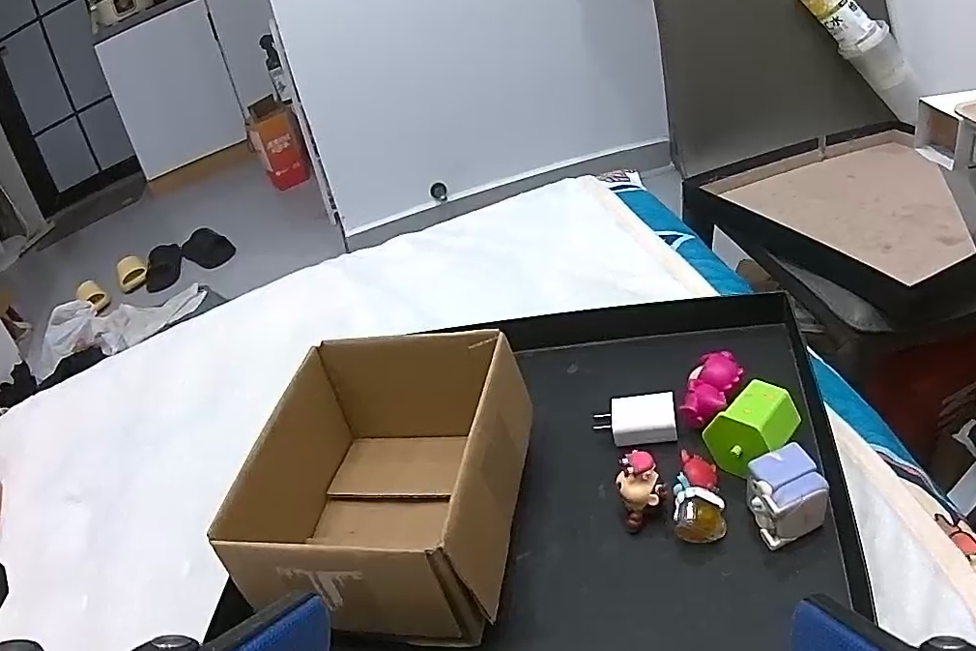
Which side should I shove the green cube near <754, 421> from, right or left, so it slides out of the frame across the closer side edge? left
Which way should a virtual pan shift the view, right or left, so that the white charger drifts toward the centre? right
